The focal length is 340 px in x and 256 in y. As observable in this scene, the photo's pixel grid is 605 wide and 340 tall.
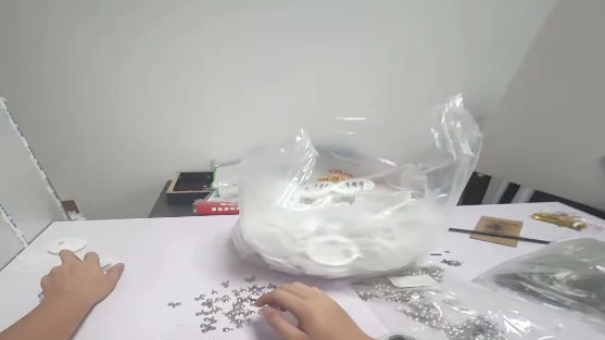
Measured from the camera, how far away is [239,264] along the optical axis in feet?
1.768

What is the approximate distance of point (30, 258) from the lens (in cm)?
53.2

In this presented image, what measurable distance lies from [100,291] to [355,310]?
1.209 ft

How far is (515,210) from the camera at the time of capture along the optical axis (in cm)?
87.8

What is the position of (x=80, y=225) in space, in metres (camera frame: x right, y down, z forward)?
(-0.491, 0.151, 0.689)

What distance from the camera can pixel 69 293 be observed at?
0.378 metres

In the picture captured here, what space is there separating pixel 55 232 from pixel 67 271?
295 mm

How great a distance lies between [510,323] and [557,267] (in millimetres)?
191

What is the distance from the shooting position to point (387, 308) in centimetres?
44.1

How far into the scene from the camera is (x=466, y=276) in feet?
1.790

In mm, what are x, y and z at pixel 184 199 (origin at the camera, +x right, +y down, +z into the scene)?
(-383, 120, 1096)

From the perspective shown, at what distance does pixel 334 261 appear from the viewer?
17.53 inches

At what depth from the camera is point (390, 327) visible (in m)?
0.398

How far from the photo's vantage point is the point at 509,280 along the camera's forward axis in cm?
52.4

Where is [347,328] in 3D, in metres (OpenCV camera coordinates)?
(0.051, 0.213, 0.320)
